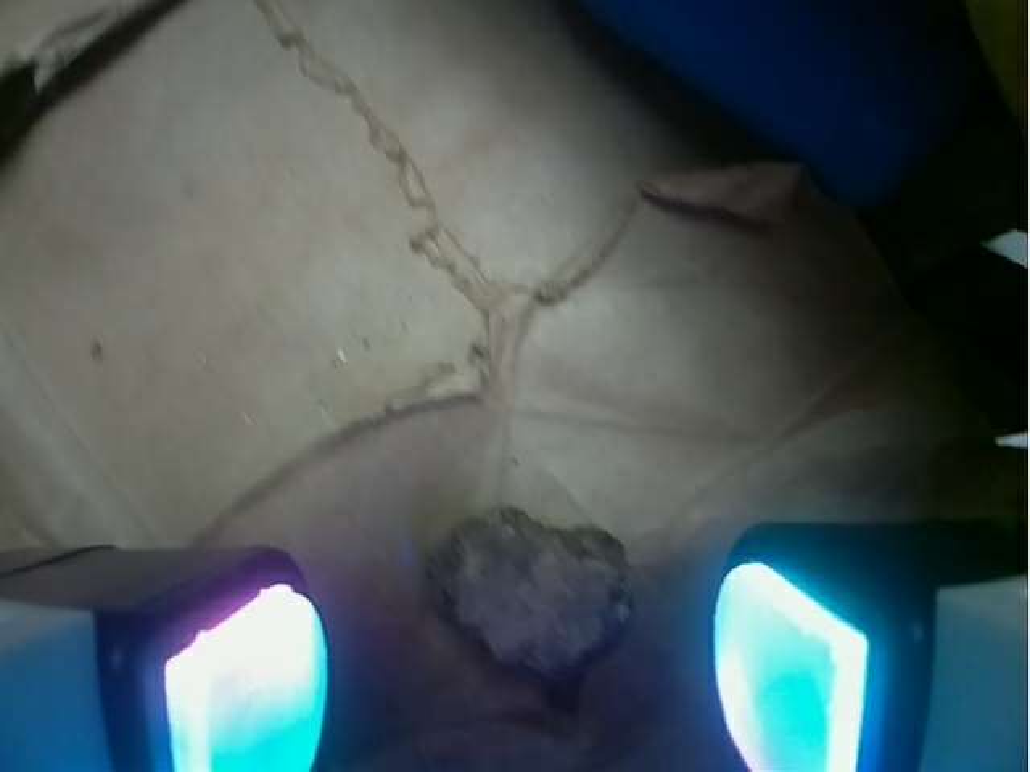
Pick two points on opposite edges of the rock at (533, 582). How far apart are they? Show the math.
Actual size ≈ 3.1 cm
Edge pixels: (459, 528), (615, 642)
Apparent size = sqrt((615 - 459)^2 + (642 - 528)^2) = 193 px
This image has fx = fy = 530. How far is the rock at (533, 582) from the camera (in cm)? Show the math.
Distance = focal length * actual size / apparent size = 530 * 3.1 / 193 = 8.5 cm
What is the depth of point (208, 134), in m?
0.11
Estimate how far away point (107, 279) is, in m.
0.11
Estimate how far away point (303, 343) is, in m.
0.11
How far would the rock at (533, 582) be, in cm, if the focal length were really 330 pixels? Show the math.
Distance = focal length * actual size / apparent size = 330 * 3.1 / 193 = 5.3 cm
